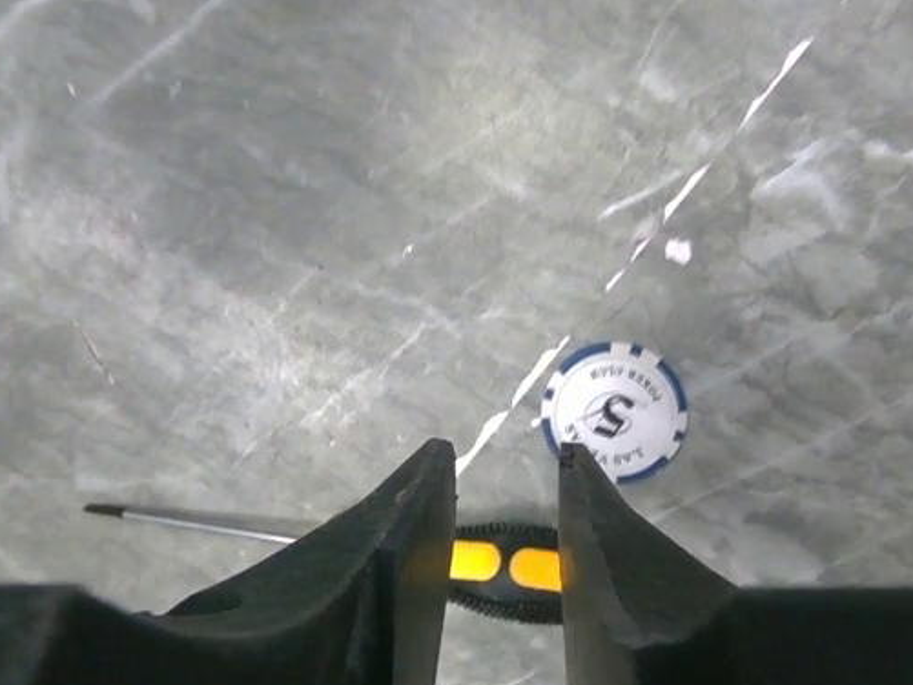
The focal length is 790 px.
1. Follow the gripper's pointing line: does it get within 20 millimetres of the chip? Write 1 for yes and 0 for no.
0
